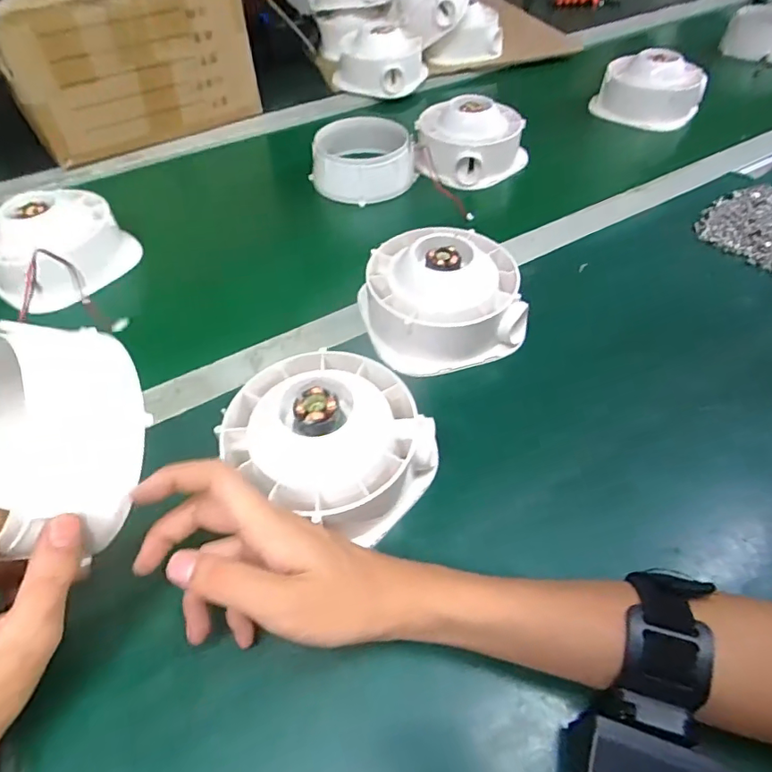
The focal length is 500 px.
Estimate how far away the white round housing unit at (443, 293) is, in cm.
43.0
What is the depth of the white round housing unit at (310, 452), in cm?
33.9
